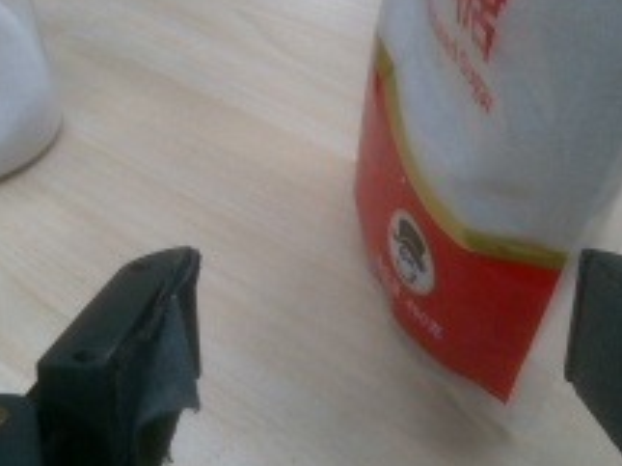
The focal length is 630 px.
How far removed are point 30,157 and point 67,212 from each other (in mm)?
31

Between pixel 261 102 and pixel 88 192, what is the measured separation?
83mm

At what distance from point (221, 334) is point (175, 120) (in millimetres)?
111

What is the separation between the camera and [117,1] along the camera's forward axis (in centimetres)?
33.3

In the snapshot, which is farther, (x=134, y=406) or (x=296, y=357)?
(x=296, y=357)

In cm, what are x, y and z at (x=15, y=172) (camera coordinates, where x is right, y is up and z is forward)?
(-10.9, 2.2, 23.5)

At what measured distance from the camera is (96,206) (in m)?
0.222

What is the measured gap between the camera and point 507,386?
15.8cm

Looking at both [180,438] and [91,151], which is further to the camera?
[91,151]

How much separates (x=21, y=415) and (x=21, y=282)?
145mm

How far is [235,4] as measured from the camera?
33.3 cm

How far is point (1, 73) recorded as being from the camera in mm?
210

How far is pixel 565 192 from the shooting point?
0.387 ft

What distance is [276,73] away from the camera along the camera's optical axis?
0.287m

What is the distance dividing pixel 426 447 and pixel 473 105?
8.8 cm

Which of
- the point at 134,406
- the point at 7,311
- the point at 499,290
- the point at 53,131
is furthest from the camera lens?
the point at 53,131

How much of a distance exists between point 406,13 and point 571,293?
7.8cm

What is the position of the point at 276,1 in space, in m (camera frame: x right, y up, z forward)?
(-0.018, 0.123, 0.337)

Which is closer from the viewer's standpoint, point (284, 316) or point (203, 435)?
point (203, 435)

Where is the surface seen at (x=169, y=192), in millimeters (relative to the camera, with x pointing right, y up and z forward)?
(-51, 15, 229)

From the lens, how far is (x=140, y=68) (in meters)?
0.287

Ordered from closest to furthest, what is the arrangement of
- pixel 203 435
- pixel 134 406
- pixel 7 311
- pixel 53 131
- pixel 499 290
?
pixel 134 406 < pixel 499 290 < pixel 203 435 < pixel 7 311 < pixel 53 131

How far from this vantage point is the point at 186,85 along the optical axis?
0.278 meters
